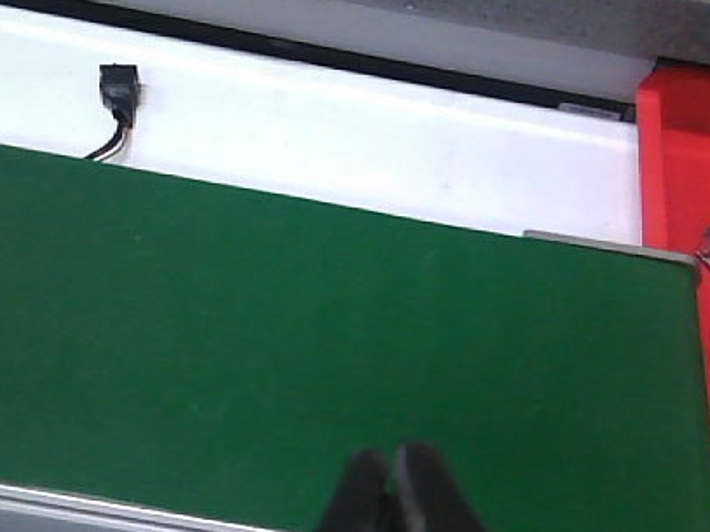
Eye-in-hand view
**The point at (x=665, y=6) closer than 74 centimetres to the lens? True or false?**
true

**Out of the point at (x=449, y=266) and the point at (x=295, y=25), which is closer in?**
the point at (x=449, y=266)

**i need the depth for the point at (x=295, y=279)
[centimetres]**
approximately 35.0 centimetres

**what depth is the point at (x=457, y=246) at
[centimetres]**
approximately 36.7 centimetres

